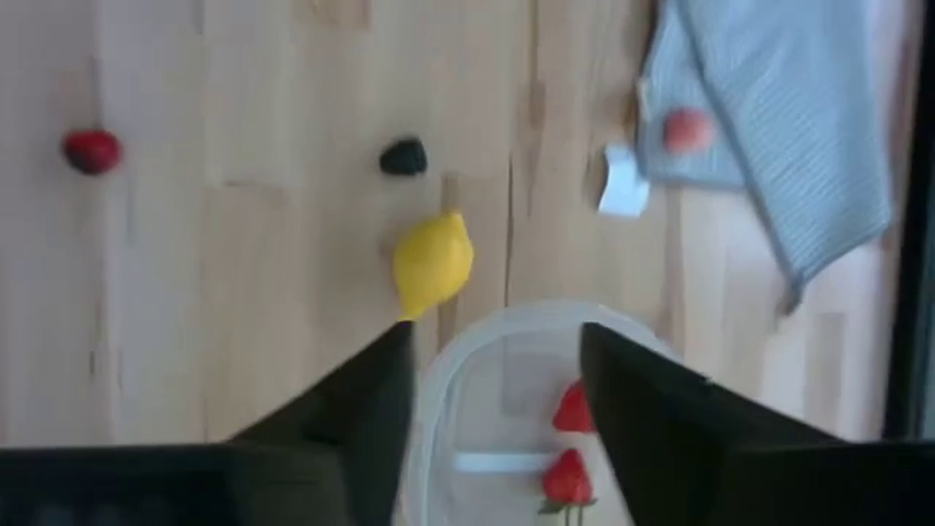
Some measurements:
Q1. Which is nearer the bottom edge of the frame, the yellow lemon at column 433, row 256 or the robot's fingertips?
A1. The robot's fingertips

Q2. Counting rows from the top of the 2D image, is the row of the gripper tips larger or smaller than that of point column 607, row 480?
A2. Smaller

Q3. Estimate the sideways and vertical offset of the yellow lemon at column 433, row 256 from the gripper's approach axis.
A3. Left 3 centimeters, down 3 centimeters

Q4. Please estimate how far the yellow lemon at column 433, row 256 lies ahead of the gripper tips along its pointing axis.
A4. 14 centimeters

